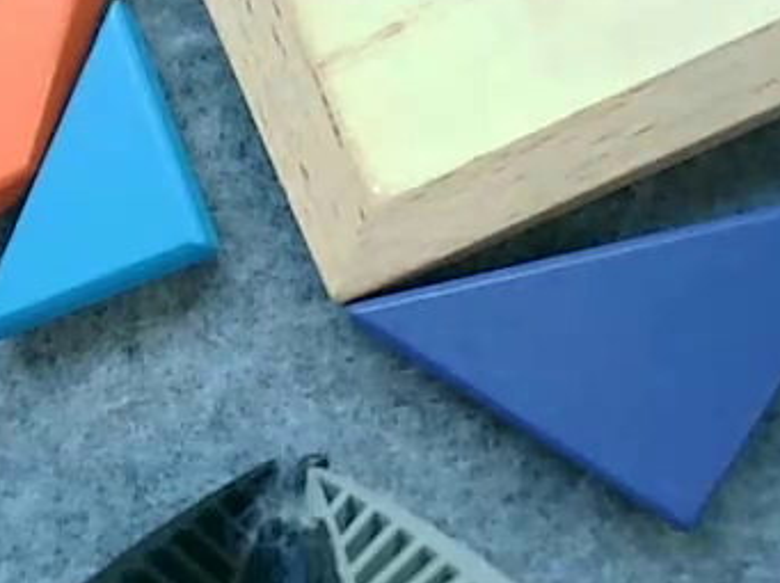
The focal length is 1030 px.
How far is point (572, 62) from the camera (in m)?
0.128
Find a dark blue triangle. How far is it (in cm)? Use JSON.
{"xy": [637, 355], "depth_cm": 11.9}
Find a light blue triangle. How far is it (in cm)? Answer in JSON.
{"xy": [113, 218], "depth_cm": 13.2}
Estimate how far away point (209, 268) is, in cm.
13.8
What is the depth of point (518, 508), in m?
0.130
